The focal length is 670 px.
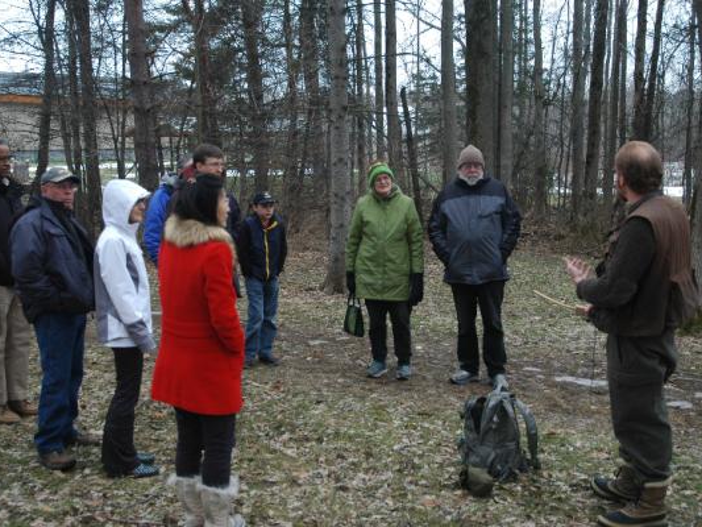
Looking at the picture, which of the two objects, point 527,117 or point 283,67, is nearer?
point 283,67

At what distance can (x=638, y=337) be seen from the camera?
3606mm

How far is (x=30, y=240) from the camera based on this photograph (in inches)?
161

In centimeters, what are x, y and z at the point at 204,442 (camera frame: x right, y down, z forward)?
(-75, 91, 343)

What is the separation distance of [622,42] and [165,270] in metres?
23.6

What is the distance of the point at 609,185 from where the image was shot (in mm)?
22678

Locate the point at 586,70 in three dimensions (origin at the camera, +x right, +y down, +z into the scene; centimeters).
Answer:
(990, -810, 2851)

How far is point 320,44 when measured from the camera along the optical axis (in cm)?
1587

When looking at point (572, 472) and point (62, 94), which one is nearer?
point (572, 472)

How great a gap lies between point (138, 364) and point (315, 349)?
12.4ft

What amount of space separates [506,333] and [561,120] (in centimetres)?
2028

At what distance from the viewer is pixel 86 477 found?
4285 mm

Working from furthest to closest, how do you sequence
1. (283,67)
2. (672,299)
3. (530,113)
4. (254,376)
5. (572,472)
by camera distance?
1. (530,113)
2. (283,67)
3. (254,376)
4. (572,472)
5. (672,299)

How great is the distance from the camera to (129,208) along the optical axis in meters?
3.99

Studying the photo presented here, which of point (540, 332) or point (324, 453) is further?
point (540, 332)

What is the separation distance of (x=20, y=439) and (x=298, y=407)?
212 centimetres

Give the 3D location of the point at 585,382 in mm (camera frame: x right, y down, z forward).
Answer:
(2300, 1170, 6664)

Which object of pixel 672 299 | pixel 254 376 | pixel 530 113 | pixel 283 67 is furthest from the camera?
pixel 530 113

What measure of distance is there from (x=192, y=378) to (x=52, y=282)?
141 cm

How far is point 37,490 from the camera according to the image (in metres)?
4.12

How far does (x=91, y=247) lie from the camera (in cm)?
452

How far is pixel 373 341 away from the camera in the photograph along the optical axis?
6.60 metres

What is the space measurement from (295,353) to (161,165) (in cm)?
1066
